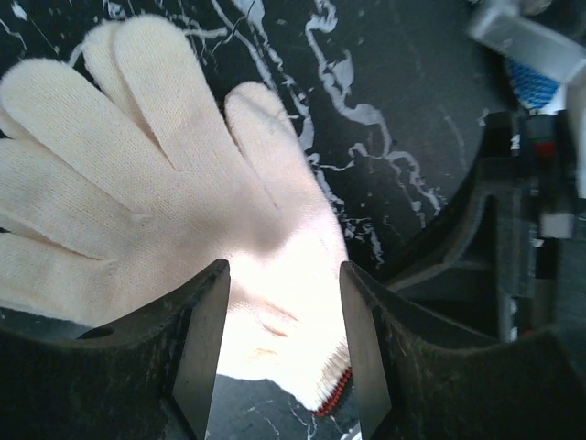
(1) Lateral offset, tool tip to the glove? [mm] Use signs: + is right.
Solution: -65
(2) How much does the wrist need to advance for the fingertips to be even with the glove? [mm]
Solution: 27
